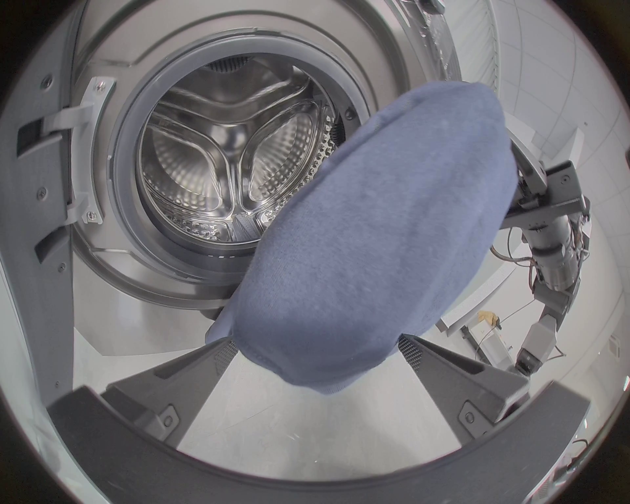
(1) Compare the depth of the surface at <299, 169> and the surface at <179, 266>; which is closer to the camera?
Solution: Looks like the surface at <179, 266>.
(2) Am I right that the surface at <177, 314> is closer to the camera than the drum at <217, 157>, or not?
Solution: yes
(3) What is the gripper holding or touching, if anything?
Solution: A bluish-purple cloth
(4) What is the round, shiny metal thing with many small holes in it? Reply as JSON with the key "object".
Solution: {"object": "washing machine drum"}
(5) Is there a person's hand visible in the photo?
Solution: No, there is no person's hand in view.
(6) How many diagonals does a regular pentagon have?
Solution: A regular pentagon has five diagonals.
